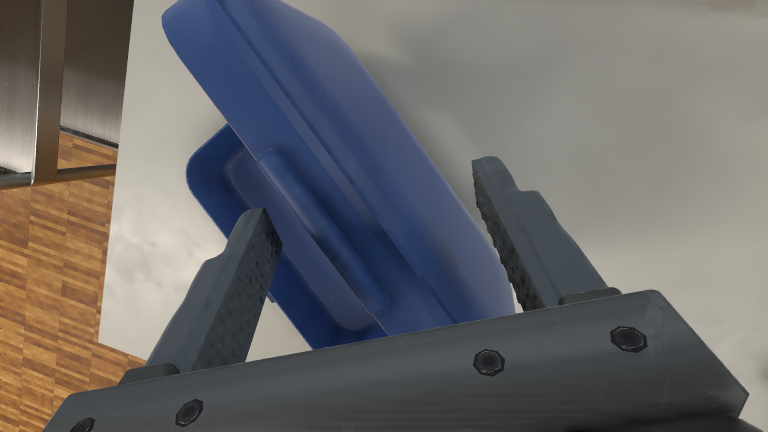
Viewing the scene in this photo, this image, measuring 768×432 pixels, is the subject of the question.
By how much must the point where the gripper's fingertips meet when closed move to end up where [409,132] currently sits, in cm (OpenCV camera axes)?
(2.1, -4.7, 8.5)

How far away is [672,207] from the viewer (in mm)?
289

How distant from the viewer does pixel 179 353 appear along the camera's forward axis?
95mm

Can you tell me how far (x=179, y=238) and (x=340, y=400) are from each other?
13.98 inches

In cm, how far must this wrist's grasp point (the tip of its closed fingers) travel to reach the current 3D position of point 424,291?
4.0

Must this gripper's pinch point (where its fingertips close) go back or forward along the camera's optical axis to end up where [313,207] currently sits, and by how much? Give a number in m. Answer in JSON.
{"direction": "back", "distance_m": 0.020}

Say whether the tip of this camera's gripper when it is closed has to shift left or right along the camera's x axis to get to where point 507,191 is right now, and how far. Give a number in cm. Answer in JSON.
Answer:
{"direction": "right", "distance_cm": 4.3}

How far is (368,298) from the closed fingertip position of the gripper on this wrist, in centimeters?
3.8

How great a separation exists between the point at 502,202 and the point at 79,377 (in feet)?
5.984

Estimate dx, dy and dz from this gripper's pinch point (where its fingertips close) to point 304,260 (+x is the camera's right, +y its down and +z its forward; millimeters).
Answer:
(-65, 44, 188)

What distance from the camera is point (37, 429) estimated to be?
1503mm

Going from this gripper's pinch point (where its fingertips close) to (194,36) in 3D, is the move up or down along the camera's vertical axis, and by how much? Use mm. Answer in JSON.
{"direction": "up", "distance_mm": 57}

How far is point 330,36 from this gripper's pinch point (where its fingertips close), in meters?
0.111

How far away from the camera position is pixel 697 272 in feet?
0.968

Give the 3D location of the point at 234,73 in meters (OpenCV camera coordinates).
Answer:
(-0.052, -0.049, 0.134)

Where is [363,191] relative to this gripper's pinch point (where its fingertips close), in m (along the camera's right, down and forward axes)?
(-0.002, -0.004, -0.017)

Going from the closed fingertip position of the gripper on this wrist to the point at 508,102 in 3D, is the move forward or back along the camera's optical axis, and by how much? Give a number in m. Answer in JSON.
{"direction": "forward", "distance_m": 0.137}

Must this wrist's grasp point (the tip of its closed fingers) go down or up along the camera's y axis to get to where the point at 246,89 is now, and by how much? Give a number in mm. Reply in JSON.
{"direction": "up", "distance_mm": 39}

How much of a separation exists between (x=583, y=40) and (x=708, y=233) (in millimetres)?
170

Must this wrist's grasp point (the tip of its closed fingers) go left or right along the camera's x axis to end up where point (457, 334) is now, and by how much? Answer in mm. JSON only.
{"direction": "right", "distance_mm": 17}
